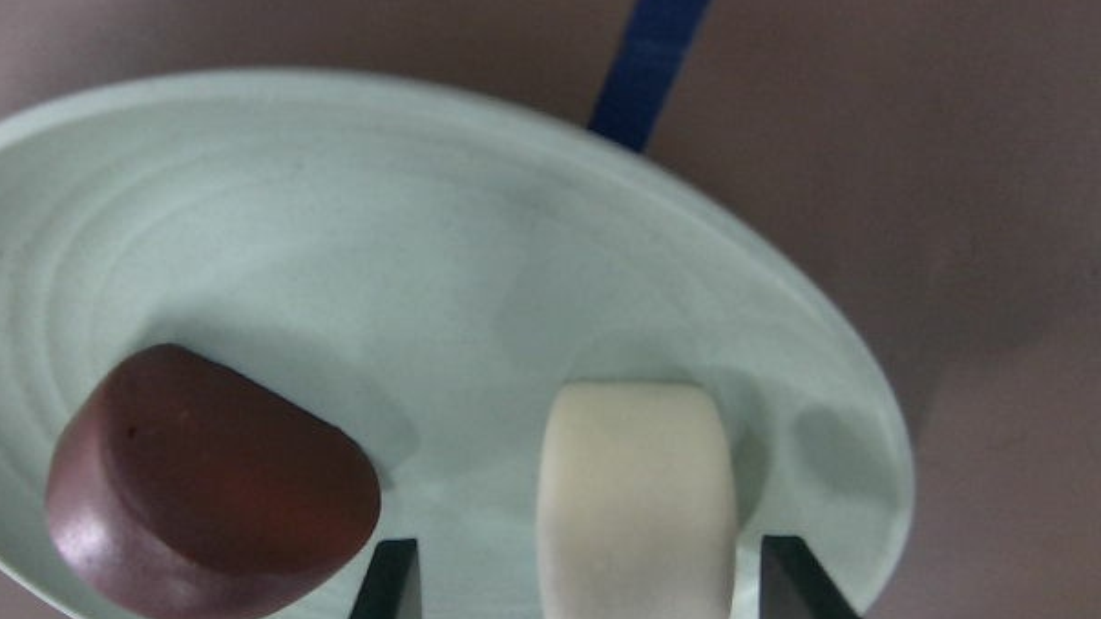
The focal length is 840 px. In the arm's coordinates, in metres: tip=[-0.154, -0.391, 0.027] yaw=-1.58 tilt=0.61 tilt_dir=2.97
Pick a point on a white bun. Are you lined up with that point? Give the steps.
White bun: pixel (636, 521)
Where the gripper would land if lowered vertically: (587, 580)
Offset right in the picture ≈ 0.008 m
Offset up in the picture ≈ 0.020 m
Picture right, in the arm's axes = (cos(yaw), sin(yaw)) = (cos(-1.58), sin(-1.58)) = (-0.009, -1.000)
Picture up, in the arm's axes = (-sin(yaw), cos(yaw)) = (1.000, -0.009)
Move = offset right · picture right + offset up · picture up = 0.008 · (-0.009, -1.000) + 0.020 · (1.000, -0.009) = (0.020, -0.008) m
New position = tip + move = (-0.154, -0.391) + (0.020, -0.008) = (-0.134, -0.399) m
Distance to move = √(0.020² + (-0.008)²) = 0.022 m
Lined up (within 0.02 m)? 0.022 ≥ 0.02, so no
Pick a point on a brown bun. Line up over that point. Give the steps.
Brown bun: pixel (207, 488)
Where the gripper would land if lowered vertically: (587, 580)
Offset right in the picture ≈ -0.071 m
Offset up in the picture ≈ 0.017 m
Picture right, in the arm's axes = (cos(yaw), sin(yaw)) = (cos(-1.58), sin(-1.58)) = (-0.009, -1.000)
Picture up, in the arm's axes = (-sin(yaw), cos(yaw)) = (1.000, -0.009)
Move = offset right · picture right + offset up · picture up = -0.071 · (-0.009, -1.000) + 0.017 · (1.000, -0.009) = (0.018, 0.071) m
New position = tip + move = (-0.154, -0.391) + (0.018, 0.071) = (-0.136, -0.320) m
Distance to move = √(0.018² + 0.071²) = 0.073 m
Lined up before moving (within 0.02 m)? 0.073 ≥ 0.02, so no
